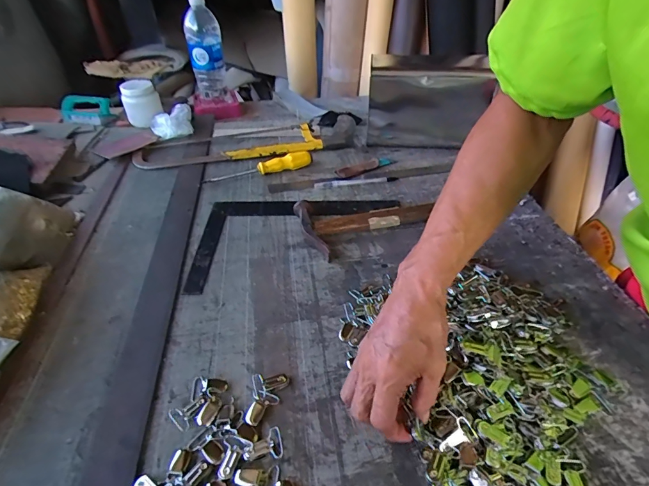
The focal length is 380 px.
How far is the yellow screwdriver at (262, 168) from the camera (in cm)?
70.0
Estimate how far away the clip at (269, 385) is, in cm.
38.6
